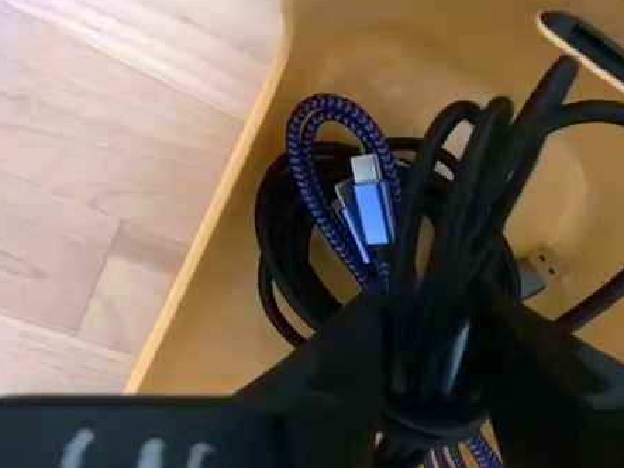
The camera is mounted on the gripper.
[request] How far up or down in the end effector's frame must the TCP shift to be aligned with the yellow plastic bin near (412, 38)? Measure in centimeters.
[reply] Shift 6.0 cm up.
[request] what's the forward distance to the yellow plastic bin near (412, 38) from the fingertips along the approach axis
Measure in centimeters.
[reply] Around 4.9 cm to go.
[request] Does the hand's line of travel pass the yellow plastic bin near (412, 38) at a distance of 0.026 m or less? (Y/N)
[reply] N
